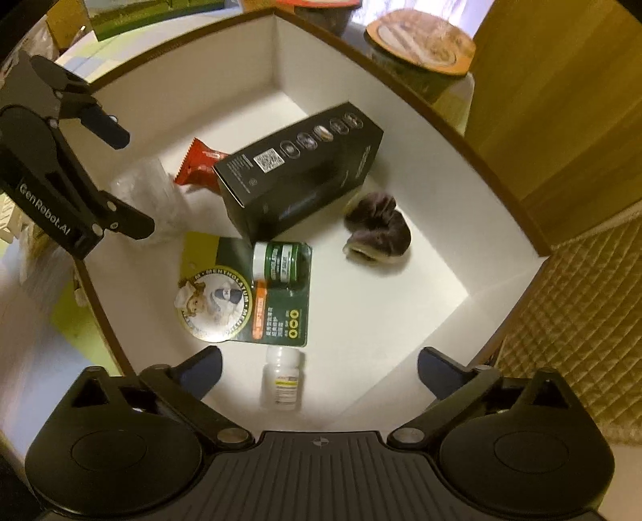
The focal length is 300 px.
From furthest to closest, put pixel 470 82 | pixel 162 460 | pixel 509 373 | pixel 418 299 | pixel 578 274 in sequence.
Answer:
pixel 509 373 → pixel 578 274 → pixel 470 82 → pixel 418 299 → pixel 162 460

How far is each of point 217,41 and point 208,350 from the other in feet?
0.909

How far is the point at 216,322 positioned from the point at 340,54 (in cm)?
24.4

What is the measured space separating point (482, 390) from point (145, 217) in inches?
7.62

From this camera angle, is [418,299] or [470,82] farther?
[470,82]

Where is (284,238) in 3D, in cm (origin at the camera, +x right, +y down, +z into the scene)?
(-3.0, -3.4, 25.6)

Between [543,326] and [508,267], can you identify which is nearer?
[508,267]

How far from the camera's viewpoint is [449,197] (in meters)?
0.214

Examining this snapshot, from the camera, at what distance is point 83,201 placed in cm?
10.4

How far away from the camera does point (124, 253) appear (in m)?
0.233

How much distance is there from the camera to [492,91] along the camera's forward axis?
39.0 cm

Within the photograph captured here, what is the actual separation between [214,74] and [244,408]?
1.042 feet

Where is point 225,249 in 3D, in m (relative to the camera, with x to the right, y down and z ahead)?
(-0.080, -0.024, 0.246)

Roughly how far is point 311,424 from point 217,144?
0.917 feet

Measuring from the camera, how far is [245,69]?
26.5cm

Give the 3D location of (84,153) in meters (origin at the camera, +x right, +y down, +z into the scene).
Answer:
(-0.225, -0.119, 0.203)

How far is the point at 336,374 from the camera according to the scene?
23.0cm

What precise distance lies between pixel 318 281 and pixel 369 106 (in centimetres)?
15.5

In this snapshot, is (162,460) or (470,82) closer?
(162,460)

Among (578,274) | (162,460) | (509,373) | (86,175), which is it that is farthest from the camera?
(509,373)

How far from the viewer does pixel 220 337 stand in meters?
0.226

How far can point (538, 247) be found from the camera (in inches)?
6.47

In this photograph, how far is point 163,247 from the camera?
0.786 ft
